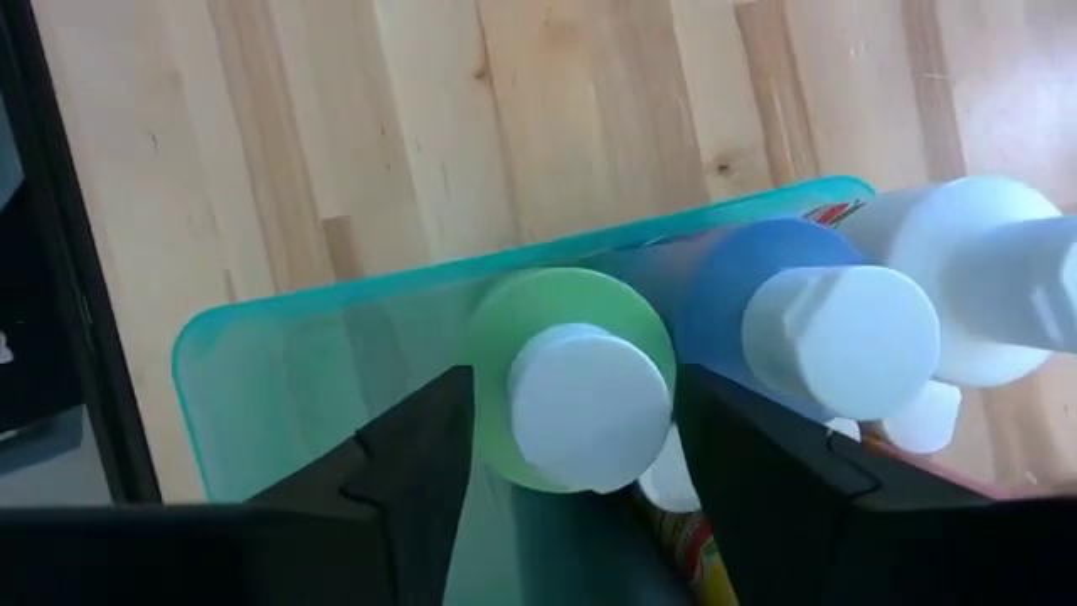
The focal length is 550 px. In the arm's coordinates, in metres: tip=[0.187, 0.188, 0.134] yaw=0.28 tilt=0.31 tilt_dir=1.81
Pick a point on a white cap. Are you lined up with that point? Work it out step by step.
White cap: pixel (589, 389)
Spot straight below the gripper: (588, 393)
Error right in the image ≈ -0.003 m
Error up in the image ≈ 0.005 m
Image right, in the arm's axes = (cos(yaw), sin(yaw)) = (cos(0.28), sin(0.28)) = (0.961, 0.276)
Image up, in the arm's axes = (-sin(yaw), cos(yaw)) = (-0.276, 0.961)
Move = error right · image right + error up · image up = -0.003 · (0.961, 0.276) + 0.005 · (-0.276, 0.961) = (-0.004, 0.004) m
New position = tip + move = (0.187, 0.188) + (-0.004, 0.004) = (0.183, 0.192) m
Length of the move = √((-0.004)² + 0.004²) = 0.006 m
Lined up (within 0.02 m)? 0.006 < 0.02, so yes
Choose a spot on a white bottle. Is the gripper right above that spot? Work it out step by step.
White bottle: pixel (970, 234)
Spot straight below the gripper: (588, 393)
Error right in the image ≈ 0.084 m
Error up in the image ≈ 0.033 m
Image right, in the arm's axes = (cos(yaw), sin(yaw)) = (cos(0.28), sin(0.28)) = (0.961, 0.276)
Image up, in the arm's axes = (-sin(yaw), cos(yaw)) = (-0.276, 0.961)
Move = error right · image right + error up · image up = 0.084 · (0.961, 0.276) + 0.033 · (-0.276, 0.961) = (0.072, 0.055) m
New position = tip + move = (0.187, 0.188) + (0.072, 0.055) = (0.259, 0.243) m
Length of the move = √(0.072² + 0.055²) = 0.091 m
Lined up (within 0.02 m)? 0.091 ≥ 0.02, so no
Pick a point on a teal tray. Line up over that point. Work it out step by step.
Teal tray: pixel (293, 362)
Spot straight below the gripper: (588, 393)
Error right in the image ≈ -0.117 m
Error up in the image ≈ -0.016 m (measured in the arm's xy plane; from this camera angle, the point appears above the landing spot)
Image right, in the arm's axes = (cos(yaw), sin(yaw)) = (cos(0.28), sin(0.28)) = (0.961, 0.276)
Image up, in the arm's axes = (-sin(yaw), cos(yaw)) = (-0.276, 0.961)
Move = error right · image right + error up · image up = -0.117 · (0.961, 0.276) + (-0.016) · (-0.276, 0.961) = (-0.108, -0.048) m
New position = tip + move = (0.187, 0.188) + (-0.108, -0.048) = (0.079, 0.140) m
Length of the move = √((-0.108)² + (-0.048)²) = 0.118 m
Already lined up (within 0.02 m)? 0.118 ≥ 0.02, so no
